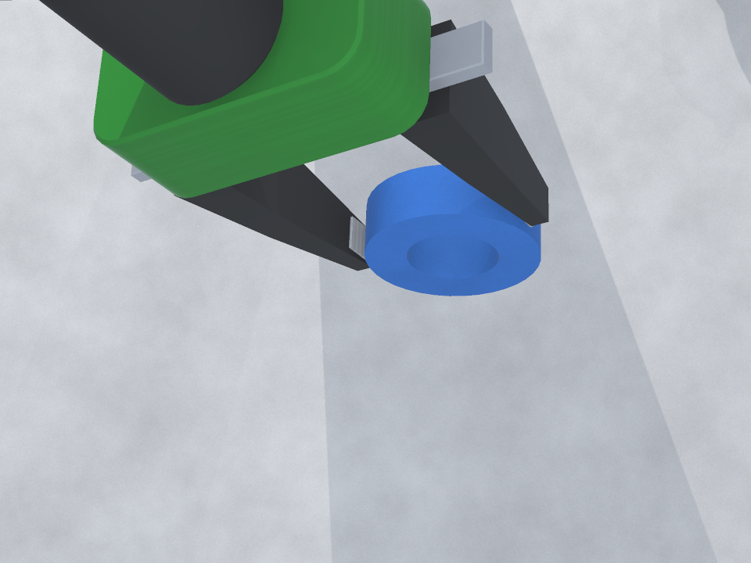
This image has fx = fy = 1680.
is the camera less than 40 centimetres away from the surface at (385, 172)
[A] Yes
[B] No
[B] No
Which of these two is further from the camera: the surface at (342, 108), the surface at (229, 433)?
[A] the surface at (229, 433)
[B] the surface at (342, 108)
[A] the surface at (229, 433)
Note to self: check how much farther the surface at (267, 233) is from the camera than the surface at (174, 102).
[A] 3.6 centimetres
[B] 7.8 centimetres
[B] 7.8 centimetres
